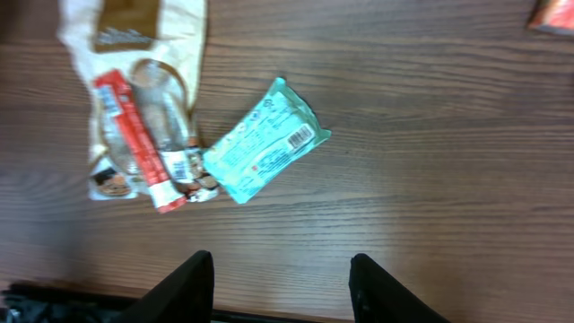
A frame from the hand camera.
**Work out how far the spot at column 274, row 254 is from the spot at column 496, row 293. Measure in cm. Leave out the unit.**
27.1

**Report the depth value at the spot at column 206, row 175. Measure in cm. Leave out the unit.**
32.7

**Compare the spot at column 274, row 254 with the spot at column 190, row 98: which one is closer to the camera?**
spot at column 190, row 98

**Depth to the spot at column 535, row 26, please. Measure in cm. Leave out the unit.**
24.5

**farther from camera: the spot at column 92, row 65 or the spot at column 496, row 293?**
spot at column 496, row 293

